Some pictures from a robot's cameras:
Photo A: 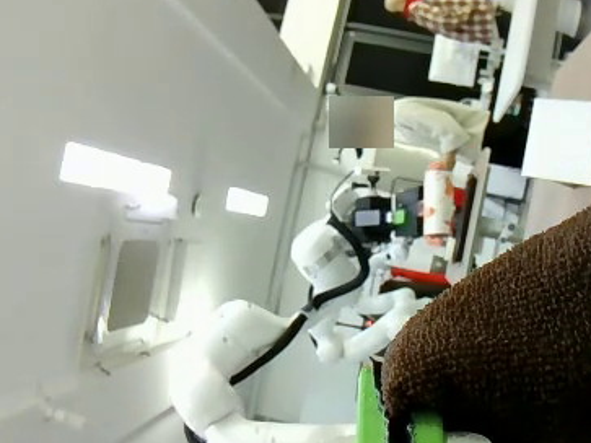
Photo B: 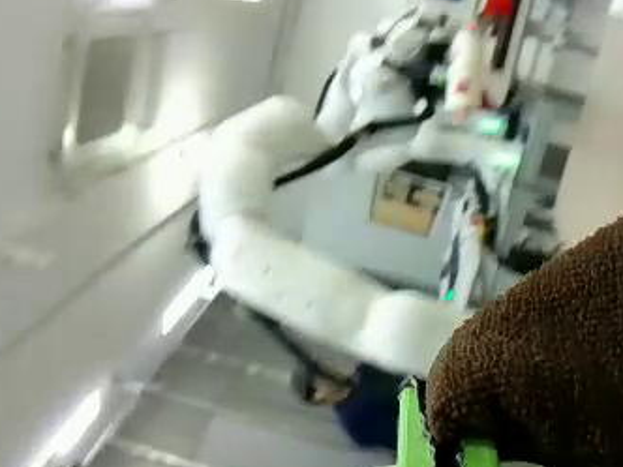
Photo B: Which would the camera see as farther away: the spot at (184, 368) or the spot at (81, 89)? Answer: The spot at (184, 368).
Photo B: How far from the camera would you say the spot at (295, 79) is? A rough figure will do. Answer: ~18 ft.
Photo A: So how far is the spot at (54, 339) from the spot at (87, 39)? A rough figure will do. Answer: ~4 ft.
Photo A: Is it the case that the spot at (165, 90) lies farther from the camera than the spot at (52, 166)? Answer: Yep.
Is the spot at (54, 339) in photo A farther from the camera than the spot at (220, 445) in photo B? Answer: Nope.
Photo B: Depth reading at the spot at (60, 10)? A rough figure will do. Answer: ~8 ft.
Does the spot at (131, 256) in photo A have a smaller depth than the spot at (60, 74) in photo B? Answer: Nope.
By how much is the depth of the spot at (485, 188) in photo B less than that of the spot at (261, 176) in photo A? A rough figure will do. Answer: 8 ft.
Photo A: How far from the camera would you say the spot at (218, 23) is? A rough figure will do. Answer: ~12 ft.
